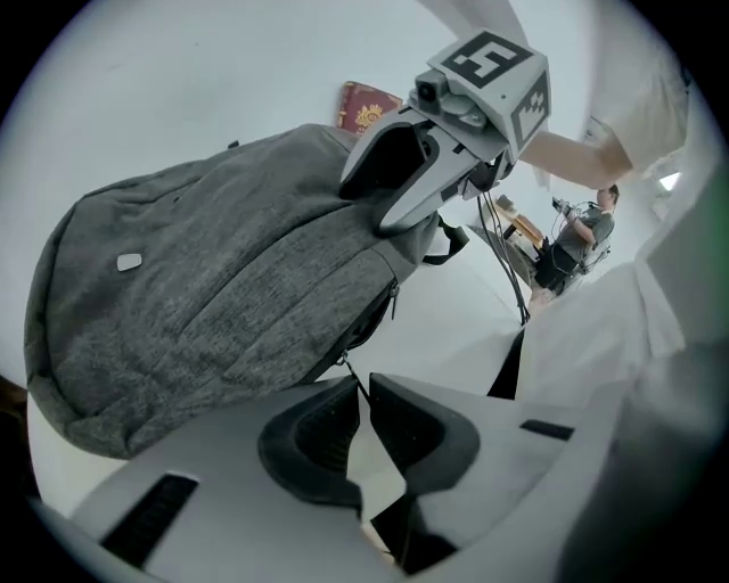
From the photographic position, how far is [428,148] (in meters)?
0.121

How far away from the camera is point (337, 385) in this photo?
8.9cm

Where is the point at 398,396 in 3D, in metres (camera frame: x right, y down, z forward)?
(0.017, 0.051, 0.076)

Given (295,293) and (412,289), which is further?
(412,289)

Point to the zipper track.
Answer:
[373, 325]

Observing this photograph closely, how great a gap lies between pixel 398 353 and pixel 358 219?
116 millimetres

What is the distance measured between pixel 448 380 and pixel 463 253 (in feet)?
0.794

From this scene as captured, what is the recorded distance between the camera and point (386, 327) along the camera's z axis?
15.4cm

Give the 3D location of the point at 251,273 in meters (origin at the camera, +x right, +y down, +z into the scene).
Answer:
(-0.062, -0.010, 0.085)

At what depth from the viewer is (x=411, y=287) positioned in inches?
7.72

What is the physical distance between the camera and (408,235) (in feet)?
0.467

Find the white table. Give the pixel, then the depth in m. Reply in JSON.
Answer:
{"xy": [456, 329], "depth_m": 0.174}

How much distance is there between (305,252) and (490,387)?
0.208 metres

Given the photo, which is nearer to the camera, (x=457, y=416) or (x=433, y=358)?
(x=457, y=416)

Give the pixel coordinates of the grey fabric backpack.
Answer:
[216,286]

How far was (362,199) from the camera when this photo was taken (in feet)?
0.506

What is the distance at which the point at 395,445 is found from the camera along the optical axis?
0.071m

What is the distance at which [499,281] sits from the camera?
0.271 metres

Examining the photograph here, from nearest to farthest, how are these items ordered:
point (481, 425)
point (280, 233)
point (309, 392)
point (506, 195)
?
point (481, 425) → point (309, 392) → point (280, 233) → point (506, 195)

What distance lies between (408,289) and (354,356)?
100 mm
